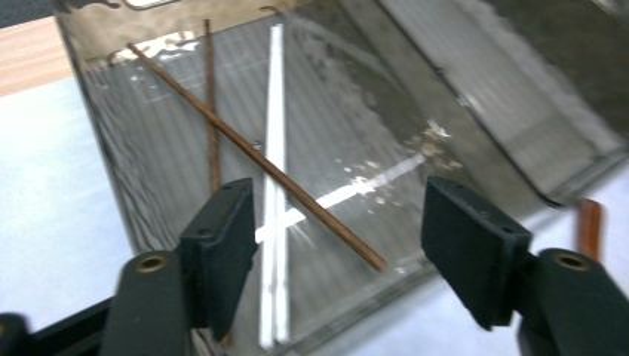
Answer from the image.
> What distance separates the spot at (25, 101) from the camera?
approx. 23.2 centimeters
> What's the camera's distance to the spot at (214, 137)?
approx. 23.0 centimeters
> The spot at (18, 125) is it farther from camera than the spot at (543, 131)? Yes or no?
no
